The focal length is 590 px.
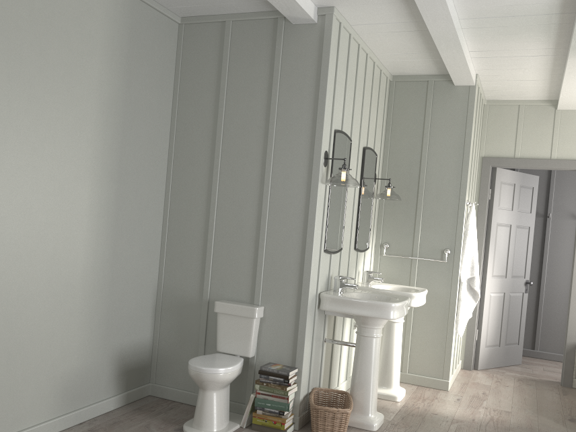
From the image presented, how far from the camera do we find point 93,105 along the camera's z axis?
3.56 m

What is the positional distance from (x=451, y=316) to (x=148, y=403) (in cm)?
271

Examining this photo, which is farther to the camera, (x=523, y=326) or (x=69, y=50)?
(x=523, y=326)

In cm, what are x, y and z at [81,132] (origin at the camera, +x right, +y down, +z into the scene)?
(-122, -49, 349)

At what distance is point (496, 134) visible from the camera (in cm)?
618

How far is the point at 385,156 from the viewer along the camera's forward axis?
5534mm

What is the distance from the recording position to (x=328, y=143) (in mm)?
4051

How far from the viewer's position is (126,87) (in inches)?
151

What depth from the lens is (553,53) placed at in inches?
179

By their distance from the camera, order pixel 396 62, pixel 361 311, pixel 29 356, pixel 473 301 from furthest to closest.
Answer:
pixel 473 301 → pixel 396 62 → pixel 361 311 → pixel 29 356

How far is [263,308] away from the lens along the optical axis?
3991 millimetres

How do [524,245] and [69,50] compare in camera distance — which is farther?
[524,245]

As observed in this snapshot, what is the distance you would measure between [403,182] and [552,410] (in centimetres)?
228

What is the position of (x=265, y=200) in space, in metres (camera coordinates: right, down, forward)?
(-0.15, -0.10, 4.03)

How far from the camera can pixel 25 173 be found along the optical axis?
10.2ft

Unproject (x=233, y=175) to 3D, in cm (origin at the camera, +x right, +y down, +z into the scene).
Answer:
(-38, -28, 414)

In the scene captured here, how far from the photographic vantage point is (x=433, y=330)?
5327mm

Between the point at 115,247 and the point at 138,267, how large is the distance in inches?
11.8

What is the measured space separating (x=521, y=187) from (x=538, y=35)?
8.65ft

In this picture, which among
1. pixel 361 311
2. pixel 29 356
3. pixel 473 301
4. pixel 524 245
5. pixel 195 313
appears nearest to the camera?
pixel 29 356

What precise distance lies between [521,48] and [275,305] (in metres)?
2.62

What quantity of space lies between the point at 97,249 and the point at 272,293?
1.18 meters

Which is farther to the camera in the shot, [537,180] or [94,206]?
[537,180]
